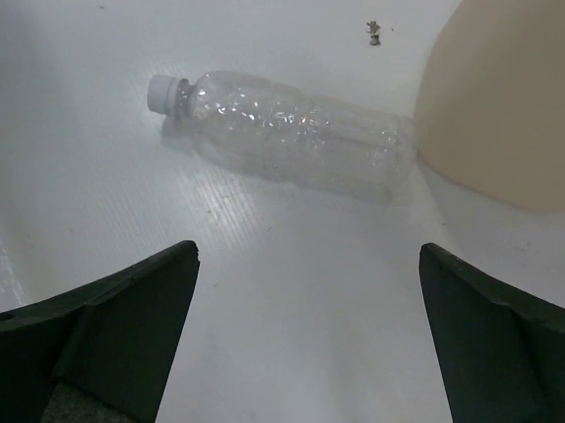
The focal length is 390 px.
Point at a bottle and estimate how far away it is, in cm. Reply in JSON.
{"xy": [257, 126], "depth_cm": 34.1}
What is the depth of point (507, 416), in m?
0.08
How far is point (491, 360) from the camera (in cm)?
8.7
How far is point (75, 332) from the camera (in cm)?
7.7
